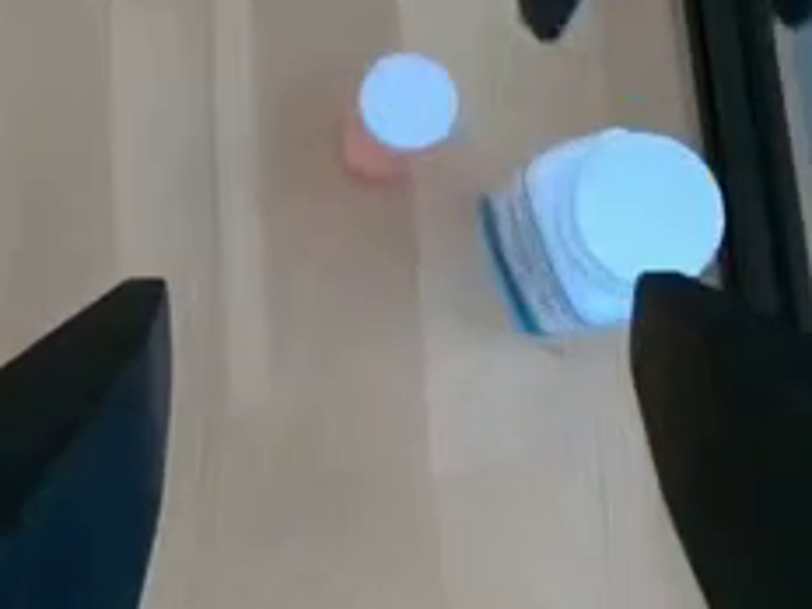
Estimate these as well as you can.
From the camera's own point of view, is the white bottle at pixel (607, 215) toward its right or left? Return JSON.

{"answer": "right"}

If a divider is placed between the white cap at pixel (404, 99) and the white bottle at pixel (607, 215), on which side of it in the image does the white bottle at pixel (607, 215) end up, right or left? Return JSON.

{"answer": "right"}

